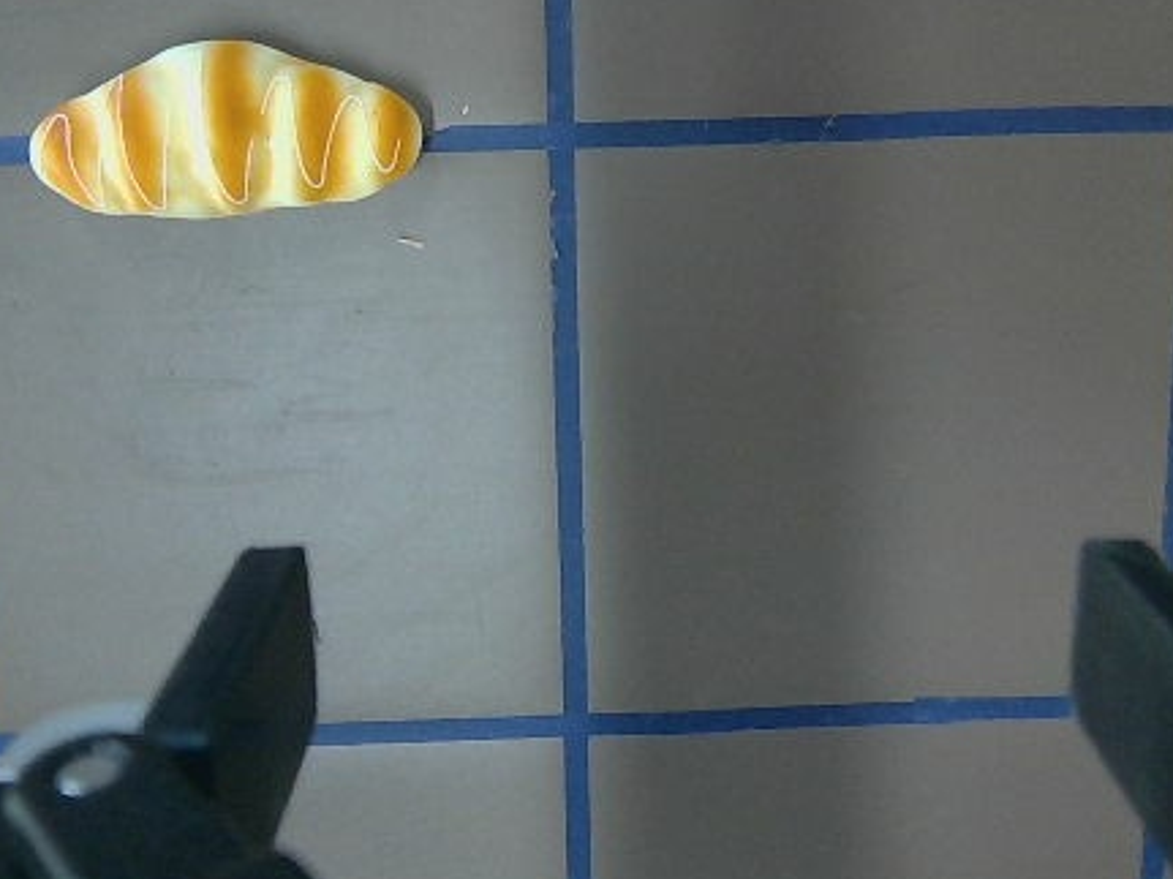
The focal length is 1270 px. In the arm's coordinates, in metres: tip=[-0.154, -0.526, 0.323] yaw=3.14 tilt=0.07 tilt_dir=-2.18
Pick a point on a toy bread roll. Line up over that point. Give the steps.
Toy bread roll: pixel (224, 134)
Spot straight below the gripper: (619, 238)
Error right in the image ≈ -0.138 m
Error up in the image ≈ 0.042 m
Image right, in the arm's axes = (cos(yaw), sin(yaw)) = (cos(3.14), sin(3.14)) = (-1.000, 0.002)
Image up, in the arm's axes = (-sin(yaw), cos(yaw)) = (-0.002, -1.000)
Move = error right × image right + error up × image up = -0.138 × (-1.000, 0.002) + 0.042 × (-0.002, -1.000) = (0.138, -0.042) m
Goal = tip + move = (-0.154, -0.526) + (0.138, -0.042) = (-0.016, -0.568) m
Length of the move = √(0.138² + (-0.042)²) = 0.144 m
Lined up to begin with (within 0.02 m)? 0.144 ≥ 0.02, so no
